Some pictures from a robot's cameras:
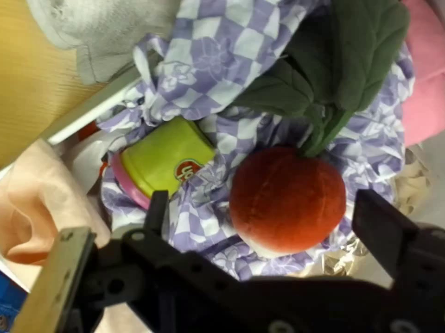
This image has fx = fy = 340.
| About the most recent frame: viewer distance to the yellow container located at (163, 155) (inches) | 8.3 |
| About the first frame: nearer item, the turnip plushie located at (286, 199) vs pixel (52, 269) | pixel (52, 269) |
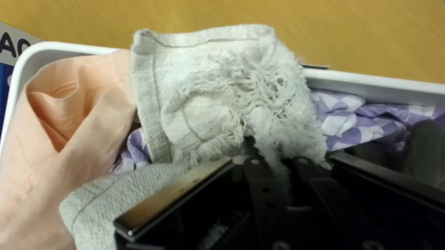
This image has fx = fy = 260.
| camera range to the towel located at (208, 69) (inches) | 6.1 |
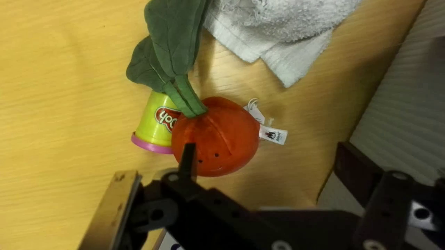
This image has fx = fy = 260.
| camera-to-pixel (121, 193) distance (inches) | 3.8 |
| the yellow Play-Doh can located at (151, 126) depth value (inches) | 9.5 |
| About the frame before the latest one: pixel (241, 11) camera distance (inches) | 13.1 |
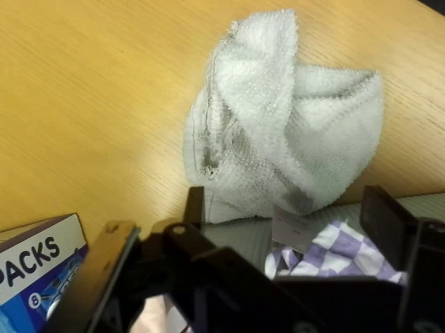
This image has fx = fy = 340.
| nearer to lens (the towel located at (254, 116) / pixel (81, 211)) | towel located at (254, 116) |
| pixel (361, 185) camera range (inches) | 13.8 |
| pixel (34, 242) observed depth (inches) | 13.6 |
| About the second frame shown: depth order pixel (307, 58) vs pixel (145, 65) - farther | pixel (307, 58) |
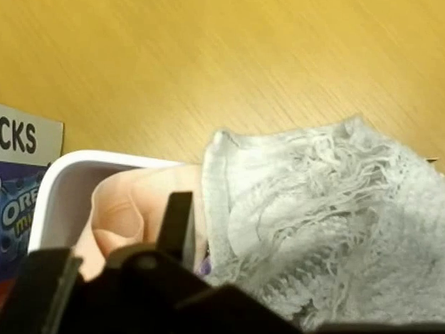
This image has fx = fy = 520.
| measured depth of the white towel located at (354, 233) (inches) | 10.2 |
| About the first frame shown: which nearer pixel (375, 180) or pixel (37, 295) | pixel (37, 295) |
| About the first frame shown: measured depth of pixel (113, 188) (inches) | 8.7 |
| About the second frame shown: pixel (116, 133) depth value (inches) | 6.9 |
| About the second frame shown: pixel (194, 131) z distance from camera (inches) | 6.0 |
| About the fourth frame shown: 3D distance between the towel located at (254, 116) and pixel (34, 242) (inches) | 10.1 |
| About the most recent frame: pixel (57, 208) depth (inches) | 12.0 |
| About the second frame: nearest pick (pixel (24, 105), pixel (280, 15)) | pixel (24, 105) |
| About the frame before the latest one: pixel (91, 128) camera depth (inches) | 15.6 |
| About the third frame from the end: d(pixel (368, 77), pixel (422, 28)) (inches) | 2.2 |
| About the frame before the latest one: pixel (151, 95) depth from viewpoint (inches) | 14.9 |
